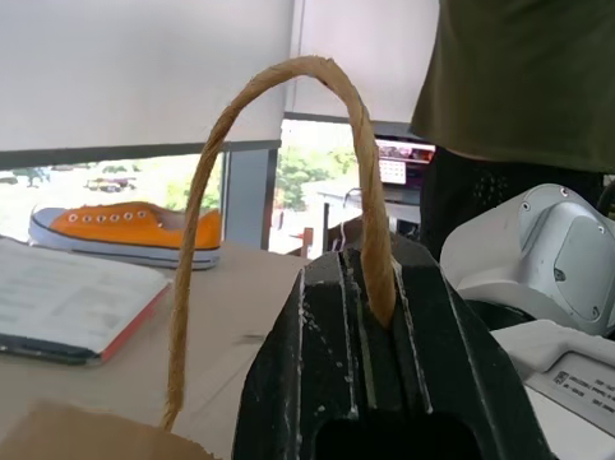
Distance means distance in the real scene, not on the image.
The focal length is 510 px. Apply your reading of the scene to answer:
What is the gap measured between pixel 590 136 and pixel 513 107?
6.22 inches

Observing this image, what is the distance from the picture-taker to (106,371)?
0.418 meters

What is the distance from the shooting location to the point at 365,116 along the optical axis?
2.88 inches

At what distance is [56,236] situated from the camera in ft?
2.184

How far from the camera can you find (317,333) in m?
0.065

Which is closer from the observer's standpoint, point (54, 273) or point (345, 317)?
point (345, 317)

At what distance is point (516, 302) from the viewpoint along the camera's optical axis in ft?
0.638

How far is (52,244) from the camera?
0.666 m

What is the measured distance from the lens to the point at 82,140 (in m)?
0.929

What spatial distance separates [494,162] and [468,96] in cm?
13.7

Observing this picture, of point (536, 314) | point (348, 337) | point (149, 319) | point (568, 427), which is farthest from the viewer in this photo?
point (149, 319)

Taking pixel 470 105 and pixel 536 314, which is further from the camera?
pixel 470 105

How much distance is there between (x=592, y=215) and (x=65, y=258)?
1.704 ft

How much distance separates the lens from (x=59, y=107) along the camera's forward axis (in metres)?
0.869

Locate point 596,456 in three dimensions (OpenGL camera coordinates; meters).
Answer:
(0.064, -0.050, -0.109)

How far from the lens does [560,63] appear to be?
943 millimetres

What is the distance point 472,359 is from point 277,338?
0.082 ft

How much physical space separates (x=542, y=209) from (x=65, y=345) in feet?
1.235

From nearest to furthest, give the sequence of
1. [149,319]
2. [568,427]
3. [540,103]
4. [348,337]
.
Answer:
[348,337], [568,427], [149,319], [540,103]

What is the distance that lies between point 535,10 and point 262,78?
1019 millimetres

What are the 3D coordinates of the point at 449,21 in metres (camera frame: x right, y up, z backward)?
(0.277, 0.407, -0.968)

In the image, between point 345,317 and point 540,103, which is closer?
point 345,317

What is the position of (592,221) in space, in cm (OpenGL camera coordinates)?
(12.5, 0.4, -21.7)
